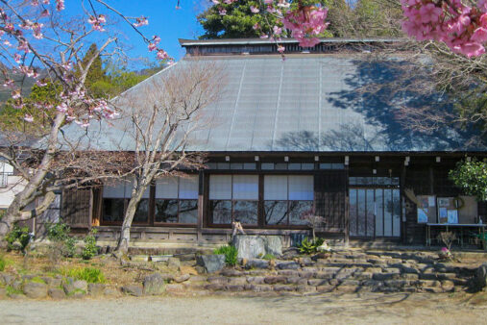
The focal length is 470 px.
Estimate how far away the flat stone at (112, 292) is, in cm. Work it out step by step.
Edges: (103, 292), (121, 293)
True size ~ 38.4 cm
Apparent size = sqrt((121 - 103)**2 + (293 - 292)**2) = 18 px
Distance = focal length * true size / apparent size = 470 * 38.4 / 18 = 1002.7 cm
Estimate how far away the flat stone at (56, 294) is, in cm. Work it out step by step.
Edges: (47, 293), (65, 293)
True size ~ 36.6 cm
Apparent size = 65 - 47 = 18 px
Distance = focal length * true size / apparent size = 470 * 36.6 / 18 = 955.7 cm
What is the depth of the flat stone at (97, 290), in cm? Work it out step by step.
Edges: (88, 289), (105, 289)
True size ~ 37.3 cm
Apparent size = 105 - 88 = 17 px
Distance = focal length * true size / apparent size = 470 * 37.3 / 17 = 1031.2 cm
